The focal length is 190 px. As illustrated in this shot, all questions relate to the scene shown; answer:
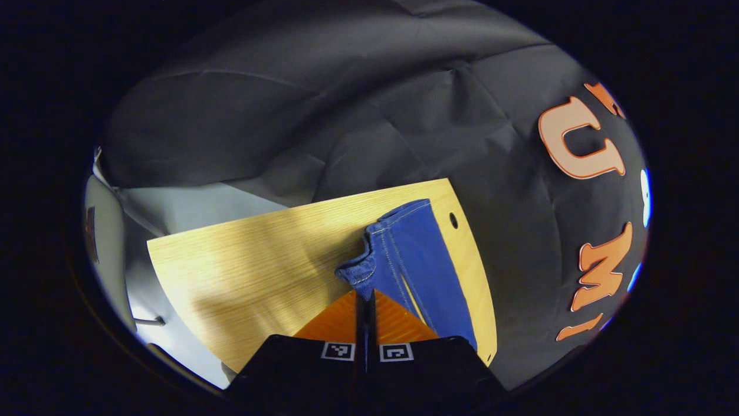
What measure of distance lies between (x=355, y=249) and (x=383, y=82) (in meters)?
0.567

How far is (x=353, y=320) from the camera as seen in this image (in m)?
0.091

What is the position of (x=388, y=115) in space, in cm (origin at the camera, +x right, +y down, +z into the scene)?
(7.0, -38.6, 61.5)

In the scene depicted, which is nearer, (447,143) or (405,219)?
(405,219)

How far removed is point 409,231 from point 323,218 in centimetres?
17.8

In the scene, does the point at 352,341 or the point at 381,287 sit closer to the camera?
the point at 352,341

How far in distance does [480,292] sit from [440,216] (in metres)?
0.399

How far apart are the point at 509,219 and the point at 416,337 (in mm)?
661

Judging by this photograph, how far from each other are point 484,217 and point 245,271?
0.722 meters

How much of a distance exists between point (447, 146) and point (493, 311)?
2.879 feet

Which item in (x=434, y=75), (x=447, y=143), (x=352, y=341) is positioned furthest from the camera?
(x=447, y=143)

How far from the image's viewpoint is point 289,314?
15.2cm

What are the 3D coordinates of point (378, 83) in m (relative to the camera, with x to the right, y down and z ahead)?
(0.031, -0.446, 0.475)

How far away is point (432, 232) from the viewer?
0.410 metres

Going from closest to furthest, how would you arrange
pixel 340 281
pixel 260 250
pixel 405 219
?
pixel 260 250 < pixel 340 281 < pixel 405 219

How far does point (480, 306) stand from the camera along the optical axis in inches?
20.38

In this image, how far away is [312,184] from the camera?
0.962 meters

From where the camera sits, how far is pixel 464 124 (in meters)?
0.541

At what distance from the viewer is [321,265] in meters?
0.203

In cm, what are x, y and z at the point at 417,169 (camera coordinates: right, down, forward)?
(19.4, -17.8, 72.6)

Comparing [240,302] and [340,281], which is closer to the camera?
[240,302]

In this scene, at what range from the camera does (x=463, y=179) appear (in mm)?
637

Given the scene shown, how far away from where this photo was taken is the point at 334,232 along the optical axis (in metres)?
0.234
